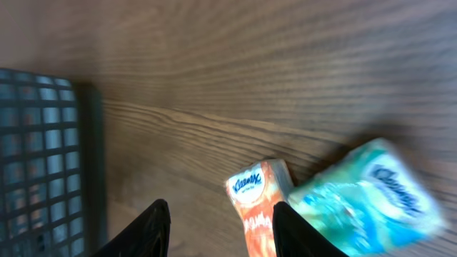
The forward distance from the fingertips along the gripper's pointing direction to the packet located at (x=259, y=186) is 7.2 centimeters.
To reach the packet located at (x=259, y=186), the hand has to go right.
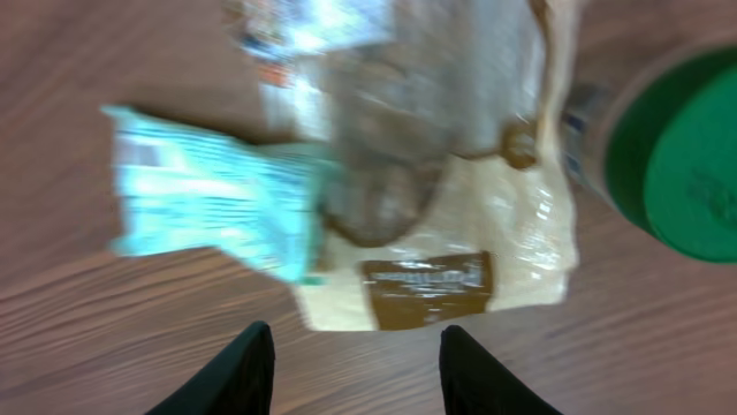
The forward distance from the fingertips along the gripper's pointing direction to the packet located at (x=221, y=194) is 9.7 centimeters.
To reach the packet located at (x=221, y=194), the hand has to go left.
